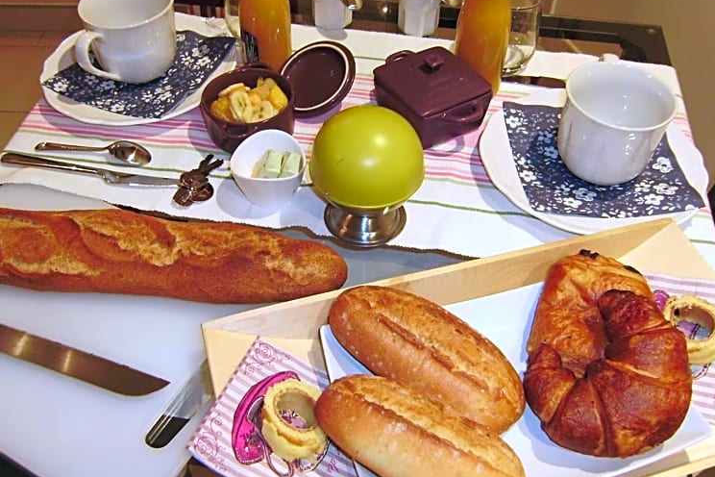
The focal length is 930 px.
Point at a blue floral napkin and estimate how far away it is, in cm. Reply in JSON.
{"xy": [581, 192], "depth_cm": 100.3}
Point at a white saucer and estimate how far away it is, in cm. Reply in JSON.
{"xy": [576, 222], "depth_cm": 97.1}
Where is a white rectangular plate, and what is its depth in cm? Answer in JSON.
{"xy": [522, 436], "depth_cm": 79.9}
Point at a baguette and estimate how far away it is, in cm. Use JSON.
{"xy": [104, 253], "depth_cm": 94.0}
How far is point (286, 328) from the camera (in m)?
0.88
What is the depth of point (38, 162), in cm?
107.3
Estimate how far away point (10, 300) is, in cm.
96.3
